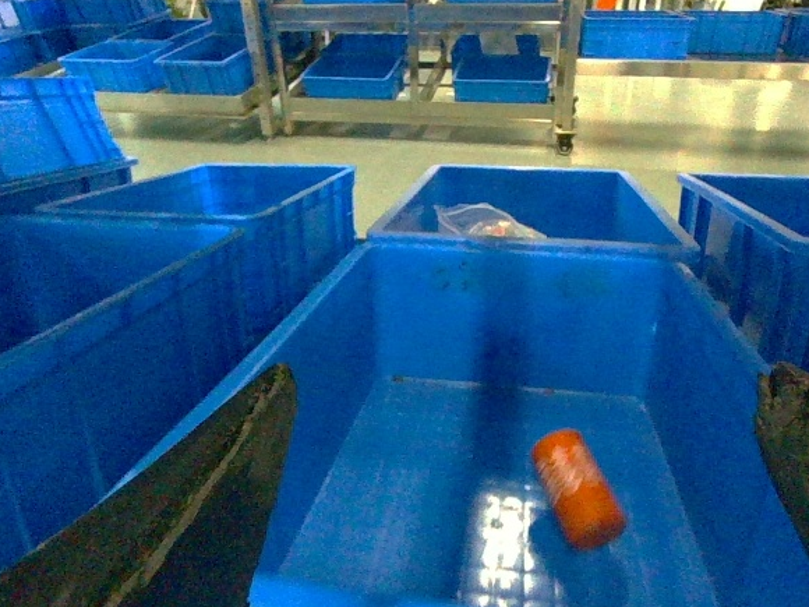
Could you tell me whether the orange cap at pixel column 578, row 487 would fit into a gap 0.8 in wide? Answer: No.
Estimate the camera's range to the orange cap at pixel column 578, row 487. In inches, please. Use a full sentence. Answer: The image puts the orange cap at pixel column 578, row 487 at a depth of 16.7 in.
